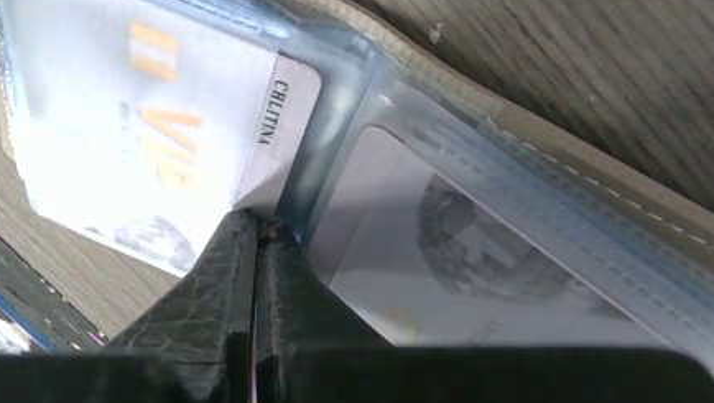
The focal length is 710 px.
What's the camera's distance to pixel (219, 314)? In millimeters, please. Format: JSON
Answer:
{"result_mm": 91}
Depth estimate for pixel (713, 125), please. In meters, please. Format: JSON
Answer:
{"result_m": 0.092}
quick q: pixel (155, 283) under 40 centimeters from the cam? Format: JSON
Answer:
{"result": true}
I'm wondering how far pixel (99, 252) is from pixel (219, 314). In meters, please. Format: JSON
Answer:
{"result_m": 0.141}
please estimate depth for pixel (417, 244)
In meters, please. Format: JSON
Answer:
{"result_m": 0.113}
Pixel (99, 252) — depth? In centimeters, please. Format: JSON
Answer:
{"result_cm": 21.7}
